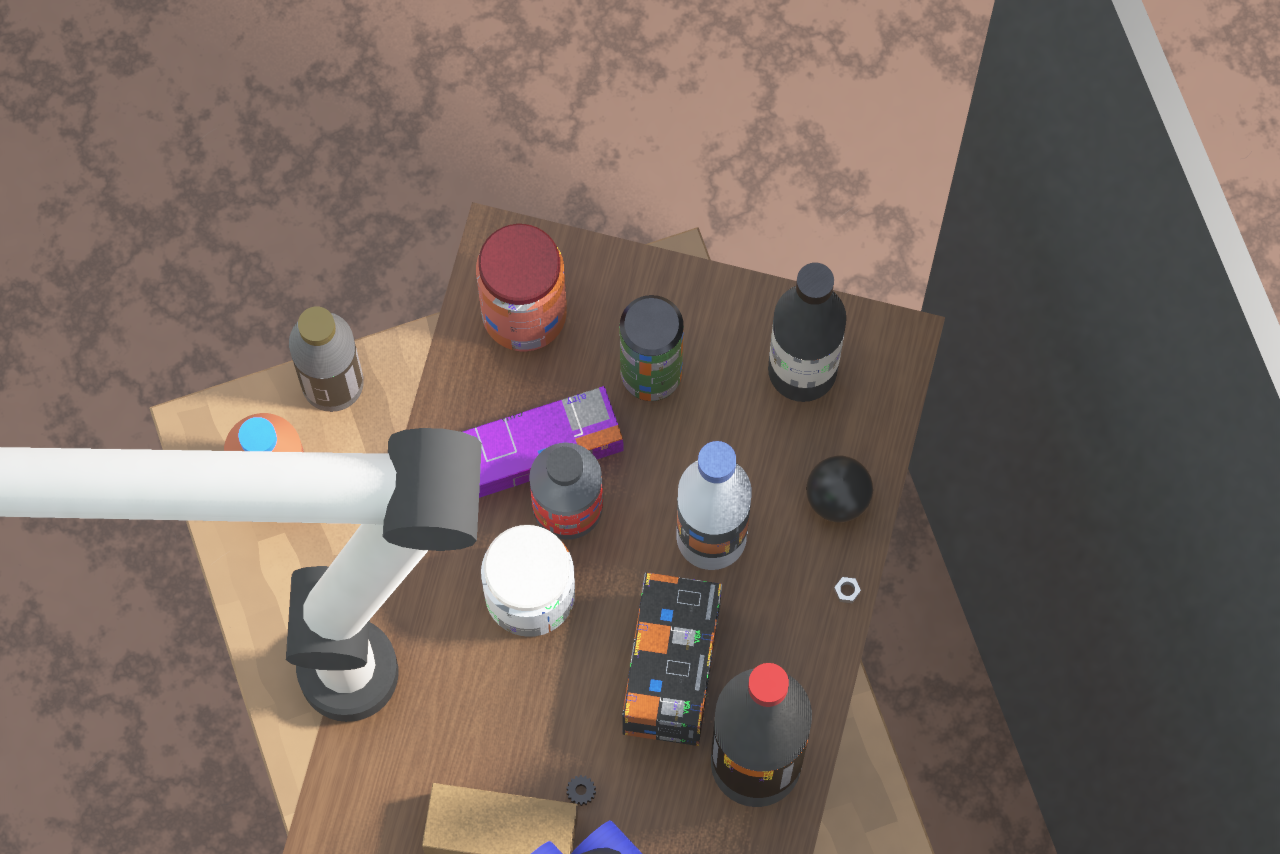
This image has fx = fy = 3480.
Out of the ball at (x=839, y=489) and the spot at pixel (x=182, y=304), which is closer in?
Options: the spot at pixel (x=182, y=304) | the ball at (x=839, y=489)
the ball at (x=839, y=489)
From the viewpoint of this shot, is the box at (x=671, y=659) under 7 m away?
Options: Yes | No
Yes
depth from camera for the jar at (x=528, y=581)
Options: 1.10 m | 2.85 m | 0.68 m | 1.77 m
2.85 m
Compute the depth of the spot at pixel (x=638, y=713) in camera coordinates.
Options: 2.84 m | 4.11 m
2.84 m
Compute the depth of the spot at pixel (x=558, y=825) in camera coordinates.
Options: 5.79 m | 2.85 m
2.85 m
